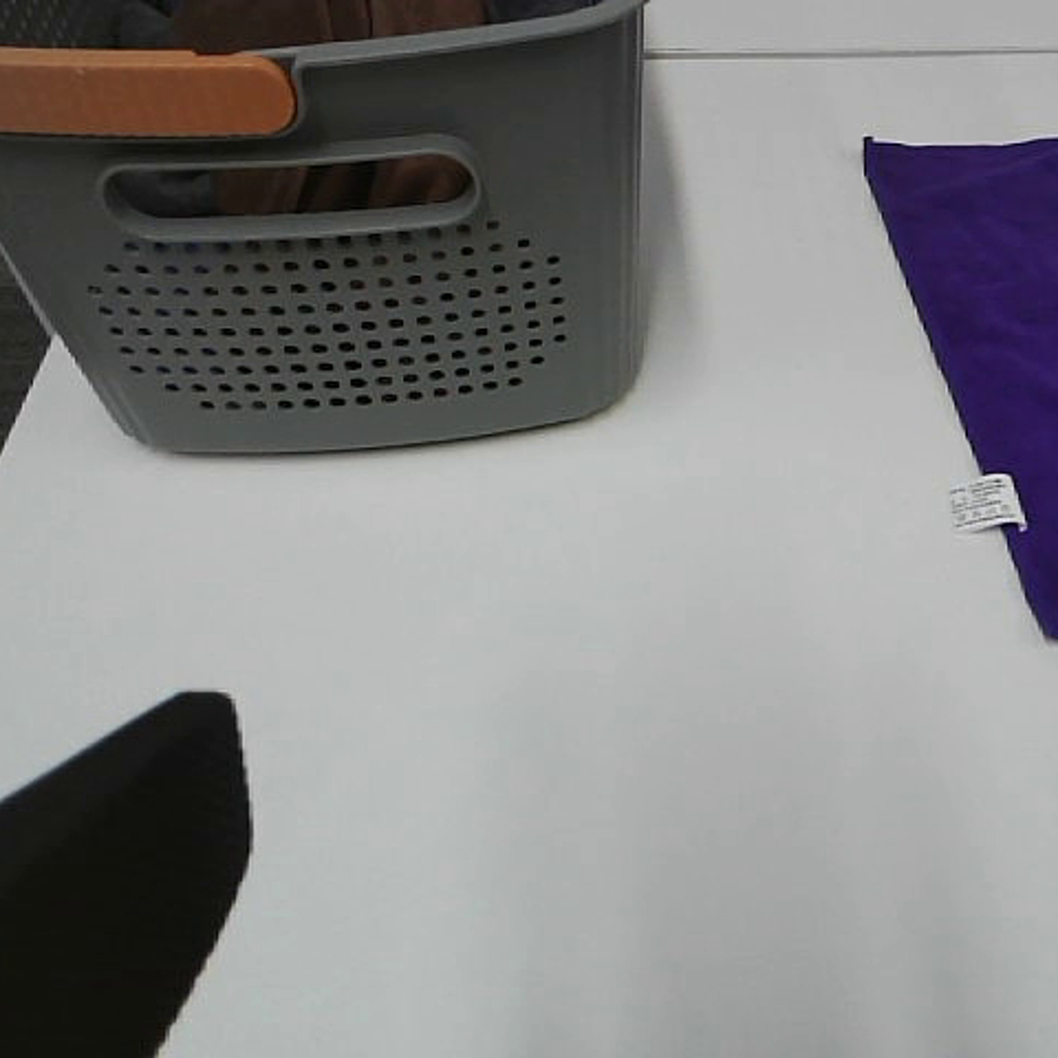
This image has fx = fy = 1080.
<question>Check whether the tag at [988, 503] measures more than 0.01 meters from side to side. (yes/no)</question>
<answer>Yes</answer>
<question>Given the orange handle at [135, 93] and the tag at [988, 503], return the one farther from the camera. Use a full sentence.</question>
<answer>Of the orange handle at [135, 93] and the tag at [988, 503], the one farther from the camera is the tag.</answer>
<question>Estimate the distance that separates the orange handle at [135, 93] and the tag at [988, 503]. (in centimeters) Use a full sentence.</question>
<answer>As the crow flies, the orange handle at [135, 93] to the tag at [988, 503] is 33.9 centimeters.</answer>
